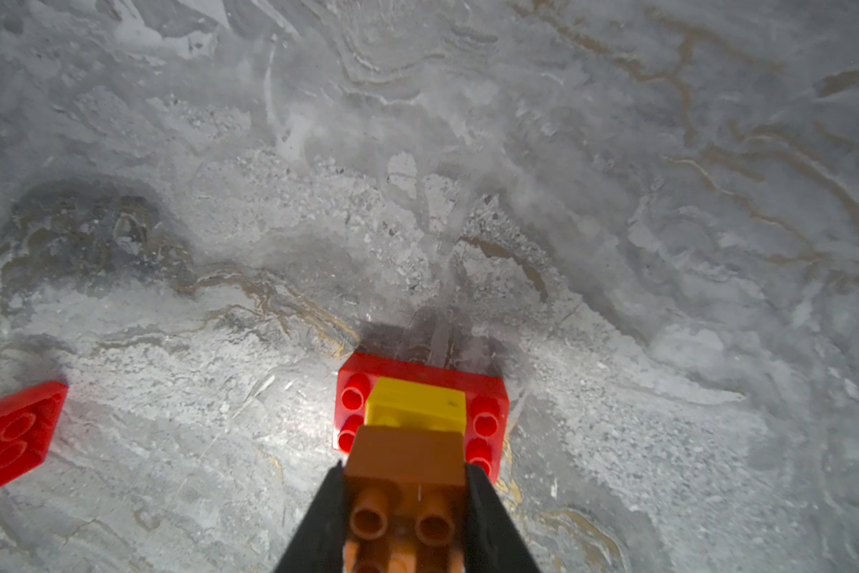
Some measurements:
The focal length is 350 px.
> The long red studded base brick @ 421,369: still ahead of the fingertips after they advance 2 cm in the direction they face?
yep
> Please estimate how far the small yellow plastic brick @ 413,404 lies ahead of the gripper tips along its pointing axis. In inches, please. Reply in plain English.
The forward distance from the fingertips along the gripper's axis to the small yellow plastic brick @ 413,404 is 0.7 in.
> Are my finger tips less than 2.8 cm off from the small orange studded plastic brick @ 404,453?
yep
